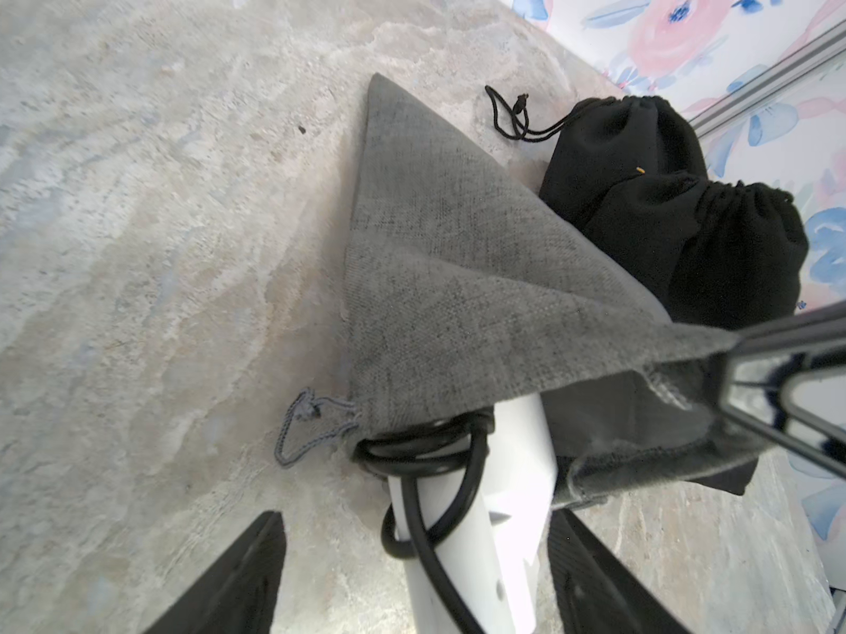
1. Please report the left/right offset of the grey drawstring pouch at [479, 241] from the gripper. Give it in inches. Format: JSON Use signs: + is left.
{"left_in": -1.0}
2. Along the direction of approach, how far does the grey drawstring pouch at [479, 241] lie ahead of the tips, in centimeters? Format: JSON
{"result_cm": 8.9}
